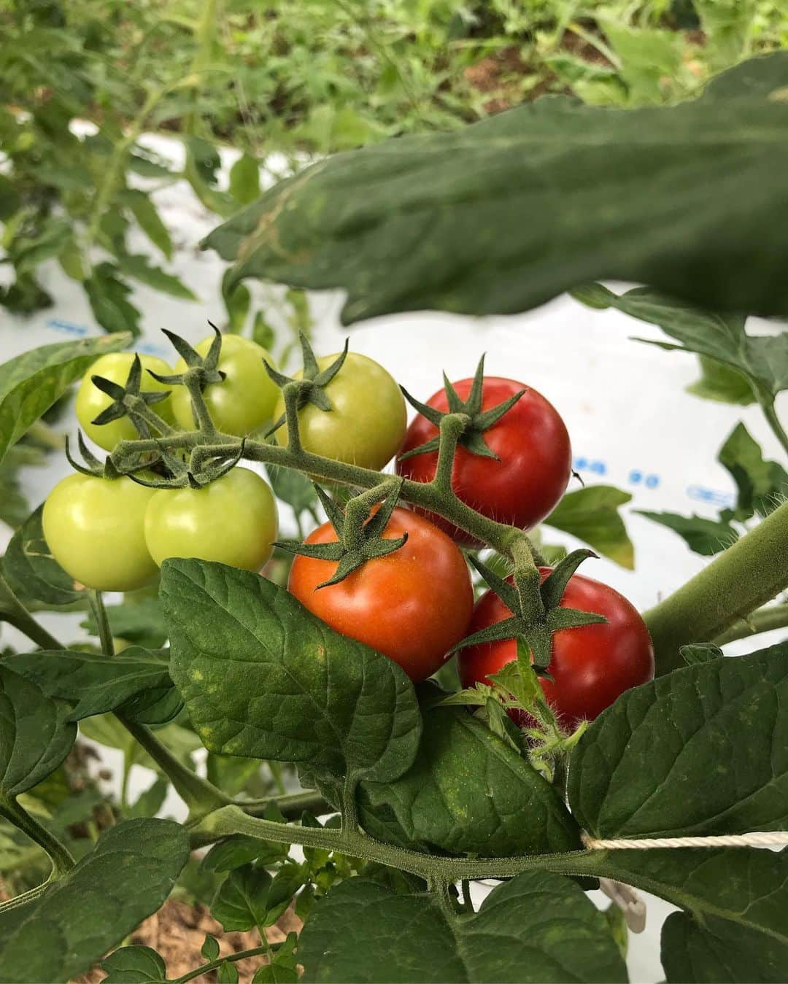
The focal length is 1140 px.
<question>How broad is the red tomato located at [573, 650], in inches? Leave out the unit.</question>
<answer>2.3</answer>
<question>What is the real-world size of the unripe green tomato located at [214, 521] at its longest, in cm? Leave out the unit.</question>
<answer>4.2</answer>
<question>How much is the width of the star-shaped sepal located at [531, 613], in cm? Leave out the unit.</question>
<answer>5.0</answer>
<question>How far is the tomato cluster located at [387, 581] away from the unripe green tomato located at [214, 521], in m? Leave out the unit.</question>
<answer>0.061</answer>
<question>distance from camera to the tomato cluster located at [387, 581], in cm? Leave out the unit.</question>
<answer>34.5</answer>
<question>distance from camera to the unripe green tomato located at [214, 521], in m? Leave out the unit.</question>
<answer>0.363</answer>
